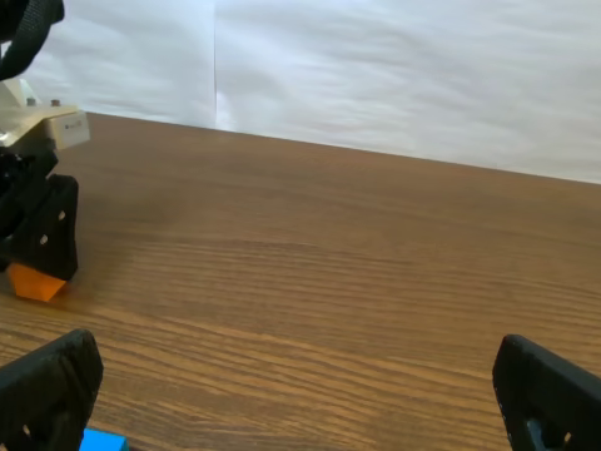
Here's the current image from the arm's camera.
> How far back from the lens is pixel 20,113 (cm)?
27.7
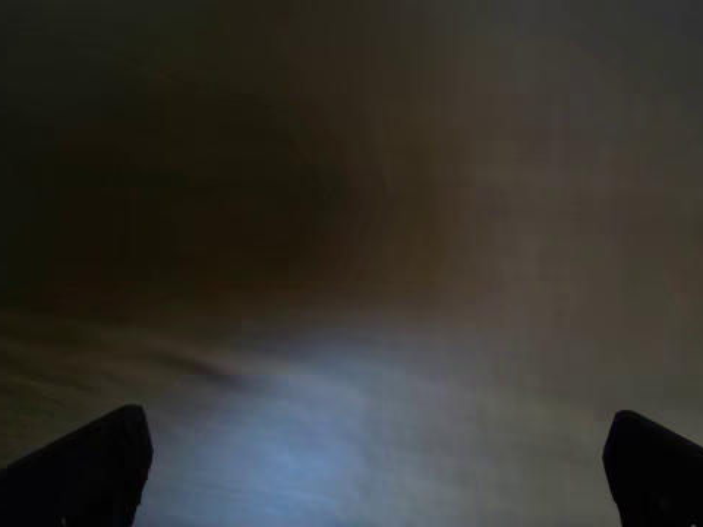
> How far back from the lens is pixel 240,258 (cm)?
20.6
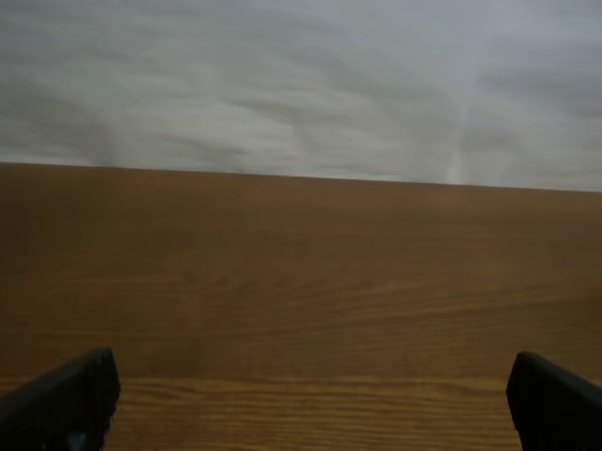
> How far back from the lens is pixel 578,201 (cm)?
63.6
